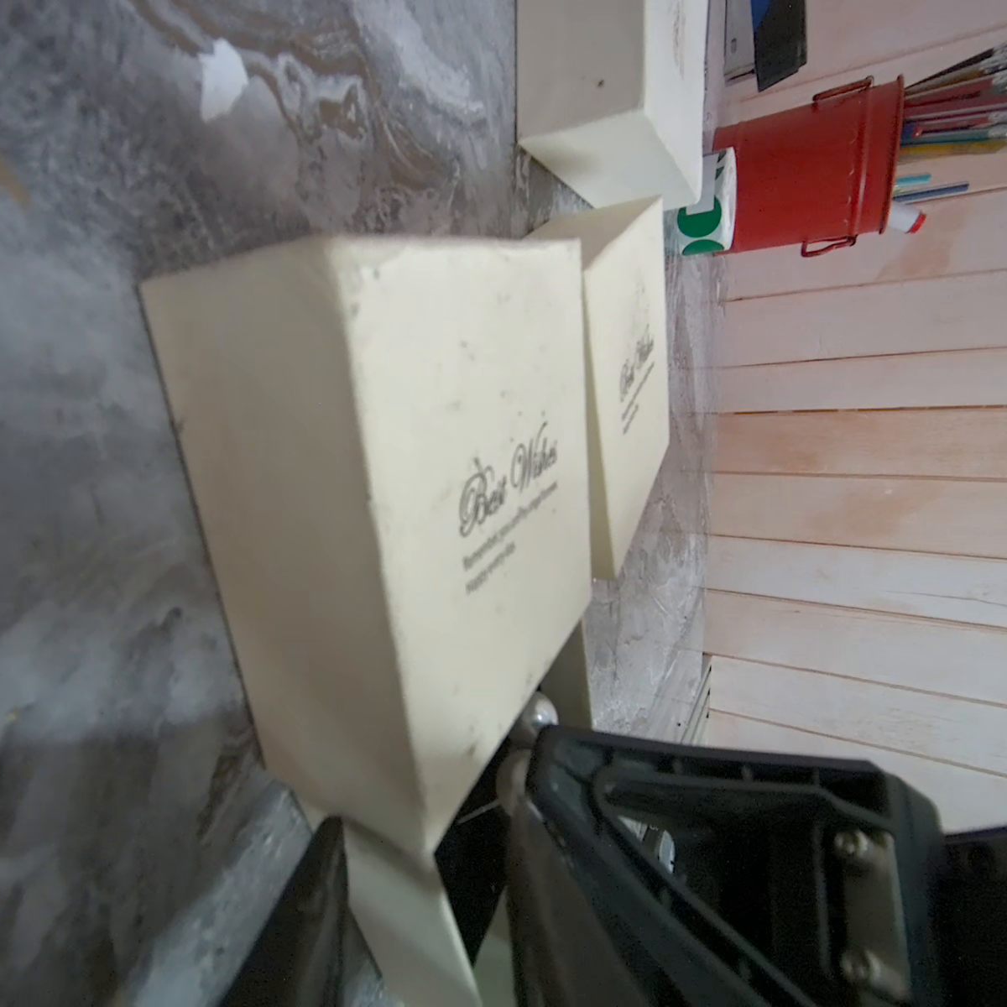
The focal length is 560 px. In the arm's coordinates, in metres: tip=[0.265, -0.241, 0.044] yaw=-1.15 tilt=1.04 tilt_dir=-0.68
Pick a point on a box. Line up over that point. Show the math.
Box: pixel (607, 57)
Going straight down, the gripper lands at: (308, 784)
Error right in the picture: about 0.077 m
Error up in the picture: about 0.157 m
Picture right, in the arm's axes = (cos(yaw), sin(yaw)) = (cos(-1.15), sin(-1.15)) = (0.408, -0.913)
Picture up, in the arm's axes = (-sin(yaw), cos(yaw)) = (0.913, 0.408)
Move = error right * picture right + error up * picture up = 0.077 * (0.408, -0.913) + 0.157 * (0.913, 0.408) = (0.175, -0.006) m
Target = tip + move = (0.265, -0.241) + (0.175, -0.006) = (0.440, -0.247) m
Length of the move = sqrt(0.175^2 + (-0.006)^2) = 0.175 m
Lined up to begin with (within 0.02 m)? 0.175 >= 0.02, so no
